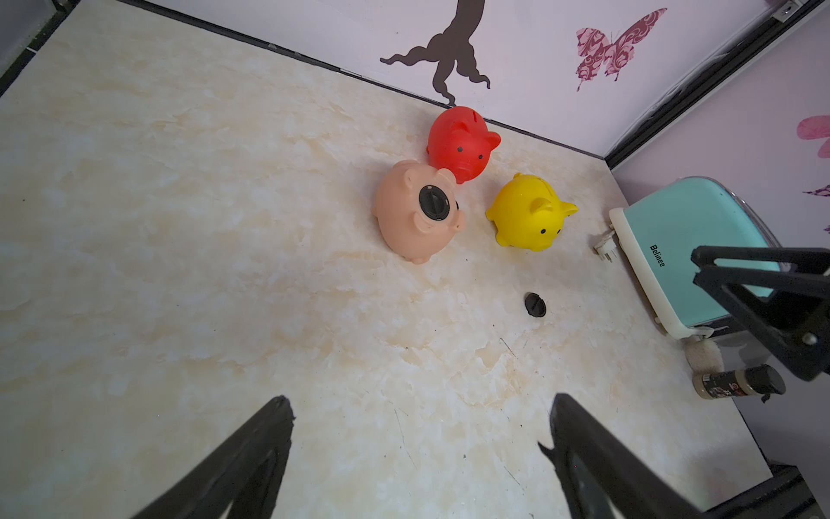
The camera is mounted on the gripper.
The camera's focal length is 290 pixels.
Does the width of the yellow piggy bank located at (528, 213) exceed 20 centimetres? Return a boolean.
=> False
From this photo, how wide is the peach-pink piggy bank located at (416, 209)? Use centimeters. Number only.
=> 11.2
Depth to the peach-pink piggy bank located at (416, 209), please. Use centimeters. Number only.
=> 33.2
